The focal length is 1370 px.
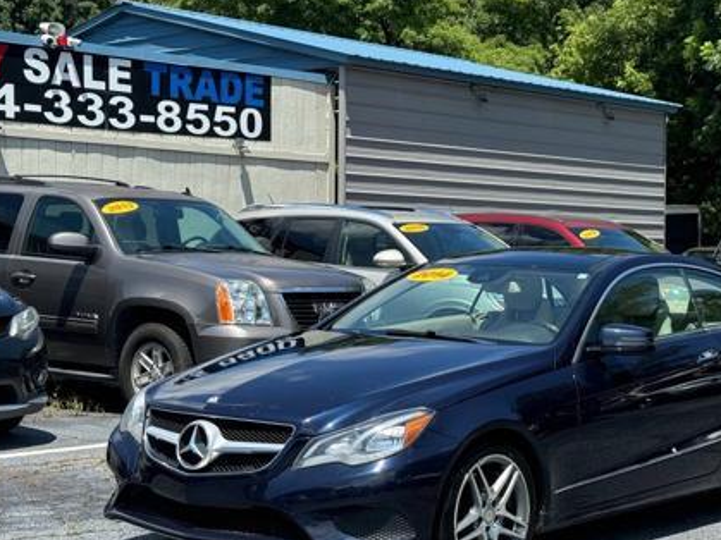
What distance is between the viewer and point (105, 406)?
1152cm

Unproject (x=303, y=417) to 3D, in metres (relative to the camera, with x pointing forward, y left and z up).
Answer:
(5.57, 0.23, -0.60)

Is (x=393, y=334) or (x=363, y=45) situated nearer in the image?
(x=393, y=334)

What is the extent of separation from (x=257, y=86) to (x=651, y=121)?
31.2 ft

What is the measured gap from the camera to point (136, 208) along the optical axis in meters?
11.5

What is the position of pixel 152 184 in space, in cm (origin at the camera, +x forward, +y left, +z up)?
(1651, 248, 102)

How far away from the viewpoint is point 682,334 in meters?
7.10

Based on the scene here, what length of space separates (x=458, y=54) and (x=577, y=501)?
36884 millimetres

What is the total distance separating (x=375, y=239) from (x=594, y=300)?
20.3 ft

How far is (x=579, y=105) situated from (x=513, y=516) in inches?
692

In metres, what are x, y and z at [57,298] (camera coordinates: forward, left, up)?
(11.09, 2.42, -0.23)

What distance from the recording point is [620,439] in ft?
21.2

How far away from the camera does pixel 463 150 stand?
20.4 m

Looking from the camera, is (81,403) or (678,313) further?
(81,403)

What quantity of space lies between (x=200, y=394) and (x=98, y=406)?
18.7 feet

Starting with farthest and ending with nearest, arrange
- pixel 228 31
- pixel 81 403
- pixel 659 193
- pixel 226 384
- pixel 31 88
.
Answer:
pixel 659 193 > pixel 228 31 > pixel 31 88 > pixel 81 403 > pixel 226 384

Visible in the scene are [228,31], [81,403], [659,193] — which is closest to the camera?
[81,403]

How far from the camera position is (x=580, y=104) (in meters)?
22.8

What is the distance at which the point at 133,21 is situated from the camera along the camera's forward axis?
20799 millimetres

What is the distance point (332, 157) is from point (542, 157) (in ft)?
16.1

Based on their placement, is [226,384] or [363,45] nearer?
[226,384]

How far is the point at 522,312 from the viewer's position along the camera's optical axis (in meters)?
6.71

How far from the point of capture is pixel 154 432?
235 inches
